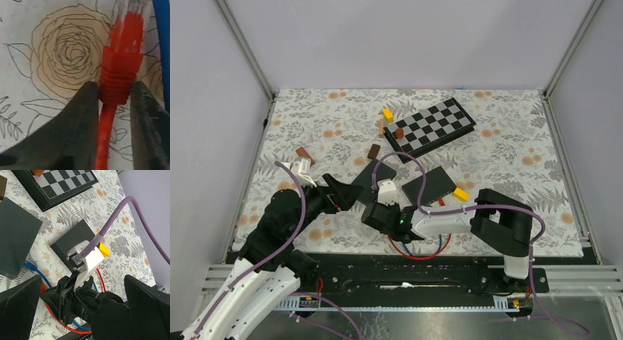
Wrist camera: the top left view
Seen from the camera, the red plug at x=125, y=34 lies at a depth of 141 mm.
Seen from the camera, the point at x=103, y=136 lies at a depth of 156 mm.
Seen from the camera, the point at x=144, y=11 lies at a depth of 145 mm.
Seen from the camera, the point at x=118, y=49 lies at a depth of 142 mm.
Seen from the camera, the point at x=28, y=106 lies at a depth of 161 mm.
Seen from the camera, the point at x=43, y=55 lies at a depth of 155 mm.
